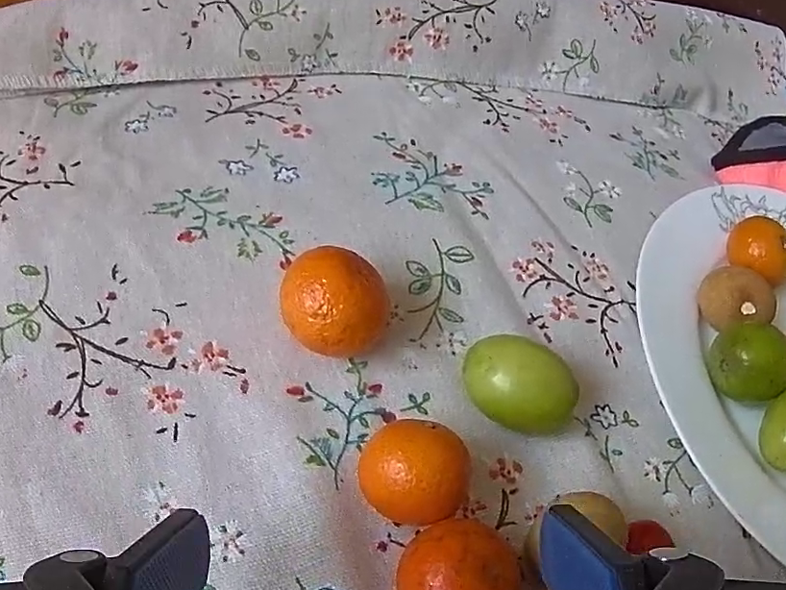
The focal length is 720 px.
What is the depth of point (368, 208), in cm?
25.8
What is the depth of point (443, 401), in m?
0.220
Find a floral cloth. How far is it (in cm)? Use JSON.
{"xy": [66, 202], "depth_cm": 23.4}
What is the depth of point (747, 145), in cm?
36.9
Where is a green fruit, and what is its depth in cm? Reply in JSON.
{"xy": [520, 383], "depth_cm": 20.5}
